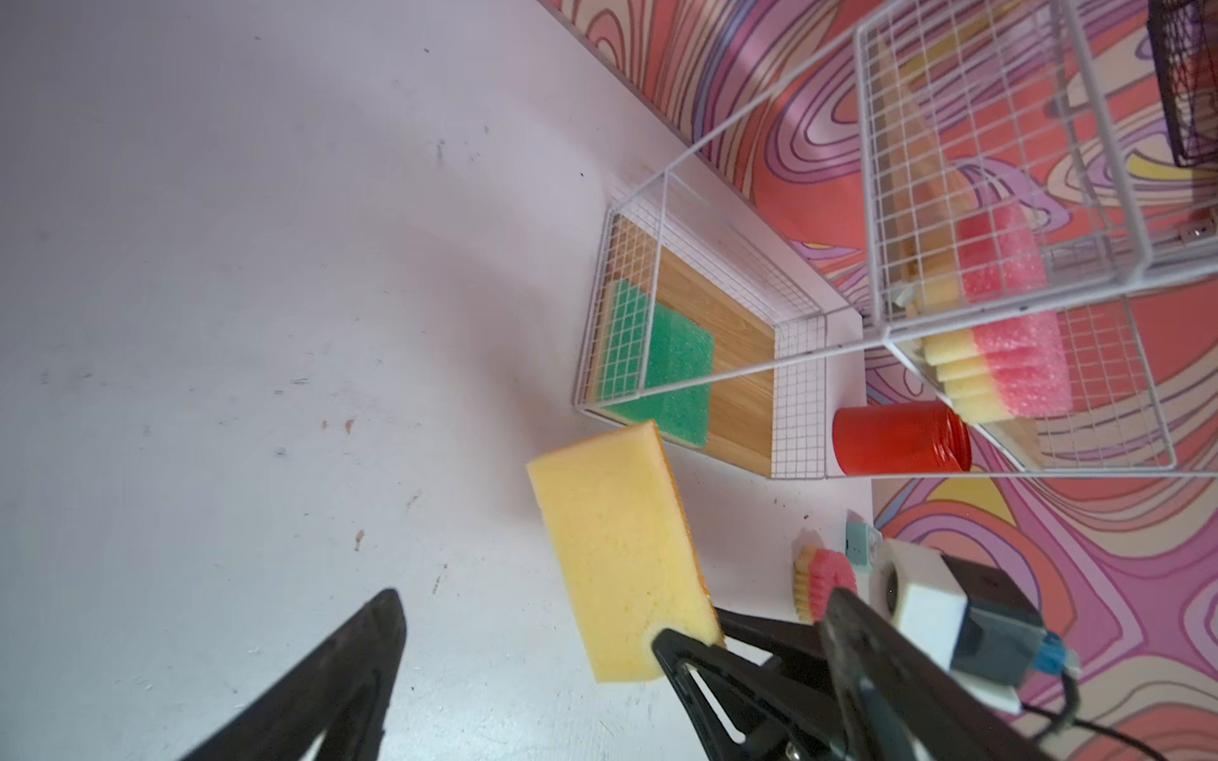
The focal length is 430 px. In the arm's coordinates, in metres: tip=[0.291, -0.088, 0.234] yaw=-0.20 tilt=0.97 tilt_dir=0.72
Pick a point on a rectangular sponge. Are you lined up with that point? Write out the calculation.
Rectangular sponge: at (602, 484)
Spot straight below the gripper: (369, 535)
Offset right in the picture ≈ 0.074 m
Offset up in the picture ≈ 0.027 m
Picture right, in the arm's axes = (cos(yaw), sin(yaw)) = (cos(-0.20), sin(-0.20)) = (0.980, -0.199)
Picture up, in the arm's axes = (-sin(yaw), cos(yaw)) = (0.199, 0.980)
Move = offset right × picture right + offset up × picture up = 0.074 × (0.980, -0.199) + 0.027 × (0.199, 0.980) = (0.078, 0.012) m
Goal = tip + move = (0.291, -0.088) + (0.078, 0.012) = (0.369, -0.076) m
Length of the move = √(0.078² + 0.012²) = 0.079 m
Lined up (within 0.02 m)? 0.079 ≥ 0.02, so no
